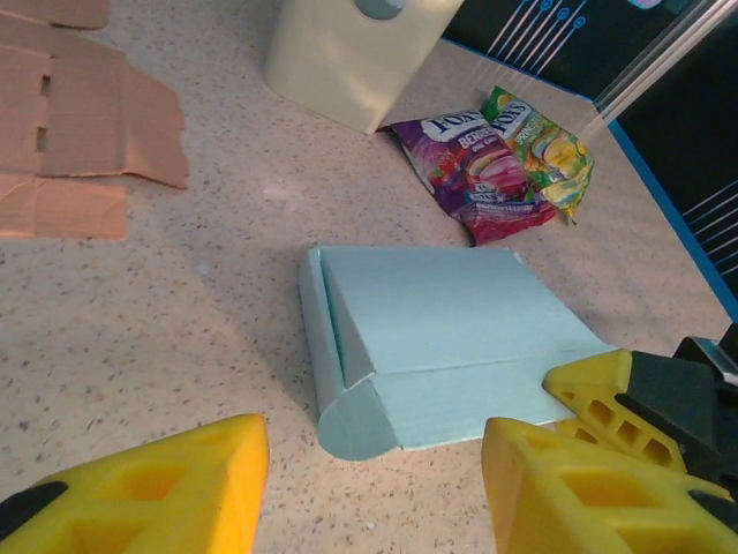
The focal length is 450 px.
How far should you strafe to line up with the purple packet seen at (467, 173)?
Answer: 3.3 in to the right
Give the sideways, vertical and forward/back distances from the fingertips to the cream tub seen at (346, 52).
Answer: 1.0 in to the left, 2.7 in up and 13.1 in forward
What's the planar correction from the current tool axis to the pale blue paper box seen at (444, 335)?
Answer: 1.3 in to the right and 2.2 in down
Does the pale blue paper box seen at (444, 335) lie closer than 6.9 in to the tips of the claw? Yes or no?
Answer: yes
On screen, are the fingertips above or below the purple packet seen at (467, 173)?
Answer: below
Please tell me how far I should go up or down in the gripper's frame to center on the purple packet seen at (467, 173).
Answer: 1.3 in down
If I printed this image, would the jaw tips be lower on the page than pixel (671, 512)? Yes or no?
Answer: no
